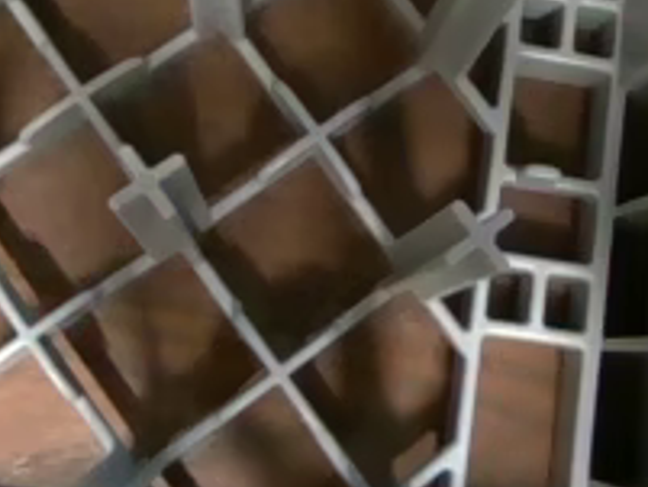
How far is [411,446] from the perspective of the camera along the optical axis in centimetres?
25.1

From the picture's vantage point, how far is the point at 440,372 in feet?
0.83

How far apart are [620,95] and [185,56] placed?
106 millimetres

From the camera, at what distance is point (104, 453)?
24.8cm

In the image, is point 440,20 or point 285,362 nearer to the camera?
point 440,20

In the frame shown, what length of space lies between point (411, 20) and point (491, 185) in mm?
45

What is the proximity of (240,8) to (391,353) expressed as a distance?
0.09m

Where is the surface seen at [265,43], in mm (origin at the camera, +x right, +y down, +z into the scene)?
(-14, -49, 256)

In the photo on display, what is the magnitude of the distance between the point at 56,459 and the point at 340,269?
7.7 cm

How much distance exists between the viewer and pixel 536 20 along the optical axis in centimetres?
25.9

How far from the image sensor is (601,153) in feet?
0.81

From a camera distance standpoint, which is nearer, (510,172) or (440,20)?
(440,20)

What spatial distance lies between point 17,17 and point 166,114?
0.04 m

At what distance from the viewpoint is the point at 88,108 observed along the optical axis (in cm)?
23.6

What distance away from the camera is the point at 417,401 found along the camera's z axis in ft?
0.82

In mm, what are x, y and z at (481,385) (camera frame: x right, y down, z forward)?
(38, 33, 251)

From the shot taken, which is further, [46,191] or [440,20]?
[46,191]

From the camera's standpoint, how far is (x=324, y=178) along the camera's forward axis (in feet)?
0.84

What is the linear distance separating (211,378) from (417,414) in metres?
0.05

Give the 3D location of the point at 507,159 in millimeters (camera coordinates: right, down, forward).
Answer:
(46, -21, 255)

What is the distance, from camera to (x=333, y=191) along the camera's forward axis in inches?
10.04
